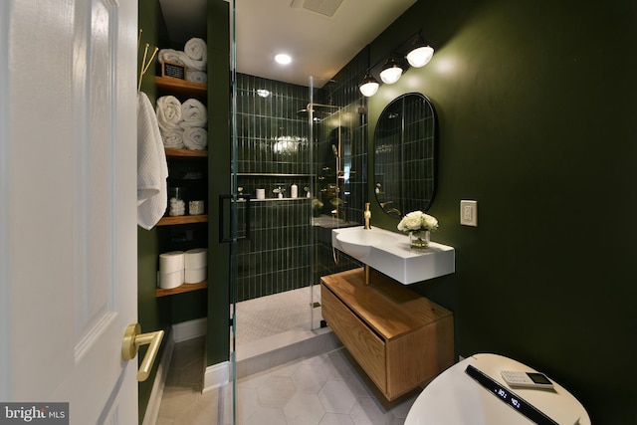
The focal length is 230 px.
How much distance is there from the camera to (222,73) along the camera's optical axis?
5.04 ft

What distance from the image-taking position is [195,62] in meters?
1.62

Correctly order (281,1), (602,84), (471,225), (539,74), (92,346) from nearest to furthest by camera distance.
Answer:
(92,346) < (602,84) < (539,74) < (471,225) < (281,1)

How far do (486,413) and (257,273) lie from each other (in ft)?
7.44

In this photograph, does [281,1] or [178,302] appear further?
[178,302]

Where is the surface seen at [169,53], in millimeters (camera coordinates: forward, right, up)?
(1597, -1031, 1103)

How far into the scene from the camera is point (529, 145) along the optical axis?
1052 millimetres

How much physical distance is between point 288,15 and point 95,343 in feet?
6.85

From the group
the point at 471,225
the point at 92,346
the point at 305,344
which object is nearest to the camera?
the point at 92,346

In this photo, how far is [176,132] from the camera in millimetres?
1582

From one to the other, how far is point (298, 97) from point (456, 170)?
2122mm

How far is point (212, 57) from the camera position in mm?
1513

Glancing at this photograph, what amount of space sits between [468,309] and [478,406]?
1.78 feet

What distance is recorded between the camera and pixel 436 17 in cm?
144

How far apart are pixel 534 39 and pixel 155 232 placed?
7.64 feet

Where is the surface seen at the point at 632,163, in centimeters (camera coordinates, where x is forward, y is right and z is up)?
(79, 107, 17)

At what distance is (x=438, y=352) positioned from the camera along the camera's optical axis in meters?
1.36

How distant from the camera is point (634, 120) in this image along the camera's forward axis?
2.56ft

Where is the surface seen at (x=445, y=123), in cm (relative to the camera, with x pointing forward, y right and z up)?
(143, 79, 55)

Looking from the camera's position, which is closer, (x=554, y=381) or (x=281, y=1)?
(x=554, y=381)

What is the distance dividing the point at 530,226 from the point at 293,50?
2197 mm

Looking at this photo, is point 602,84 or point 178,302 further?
point 178,302

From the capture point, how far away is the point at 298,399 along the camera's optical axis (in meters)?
1.47
